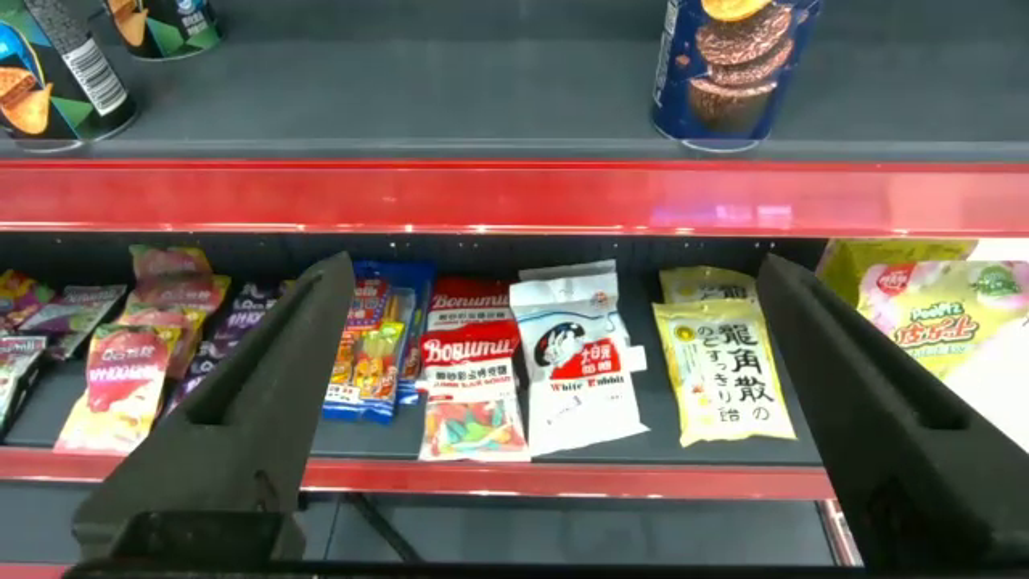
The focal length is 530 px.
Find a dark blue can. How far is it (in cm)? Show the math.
Position in the image: (732, 65)
Edge pixels: (656, 76), (791, 76)
Size in the image = 791 - 656 = 135 px
Actual size ≈ 6.2 cm
Distance = focal length · actual size / size in the image = 530 · 6.2 / 135 = 24.3 cm
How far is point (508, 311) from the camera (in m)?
0.700
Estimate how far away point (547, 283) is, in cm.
68.1
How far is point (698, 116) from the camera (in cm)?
26.3
